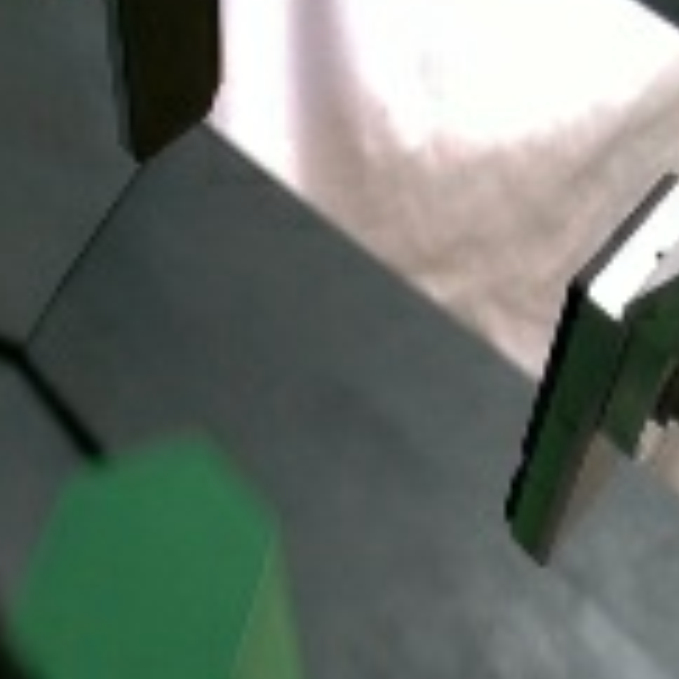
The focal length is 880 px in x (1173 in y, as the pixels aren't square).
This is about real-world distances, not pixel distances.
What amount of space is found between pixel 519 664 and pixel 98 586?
0.903 feet

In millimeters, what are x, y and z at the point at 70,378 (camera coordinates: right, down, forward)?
(-145, 16, 464)

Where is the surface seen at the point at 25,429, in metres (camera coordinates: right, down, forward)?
(-0.153, 0.033, 0.417)

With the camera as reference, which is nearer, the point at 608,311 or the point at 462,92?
the point at 608,311

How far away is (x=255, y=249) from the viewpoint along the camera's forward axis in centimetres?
53.8

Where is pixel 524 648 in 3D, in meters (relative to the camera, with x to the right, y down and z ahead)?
(0.079, 0.099, 0.373)

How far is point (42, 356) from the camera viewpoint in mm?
475

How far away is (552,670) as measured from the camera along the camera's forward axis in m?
0.37

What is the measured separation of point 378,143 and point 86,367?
0.28 m

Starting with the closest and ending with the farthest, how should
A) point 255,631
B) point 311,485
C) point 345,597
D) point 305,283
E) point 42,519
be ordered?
point 255,631, point 42,519, point 345,597, point 311,485, point 305,283

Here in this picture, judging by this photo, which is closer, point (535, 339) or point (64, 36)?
point (64, 36)

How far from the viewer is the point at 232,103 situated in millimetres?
752

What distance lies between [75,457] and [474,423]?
0.664ft

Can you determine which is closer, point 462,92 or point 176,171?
point 176,171

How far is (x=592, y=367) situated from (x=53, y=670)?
0.08 metres

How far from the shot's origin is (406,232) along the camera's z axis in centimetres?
64.3

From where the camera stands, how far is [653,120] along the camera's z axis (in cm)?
57.7

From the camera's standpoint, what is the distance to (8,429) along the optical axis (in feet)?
1.32

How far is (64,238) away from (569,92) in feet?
1.10

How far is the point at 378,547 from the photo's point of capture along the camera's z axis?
402 mm

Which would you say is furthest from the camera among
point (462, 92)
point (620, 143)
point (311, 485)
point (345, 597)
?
point (462, 92)

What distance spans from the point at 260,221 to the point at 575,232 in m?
0.20

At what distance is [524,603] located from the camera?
1.272 feet
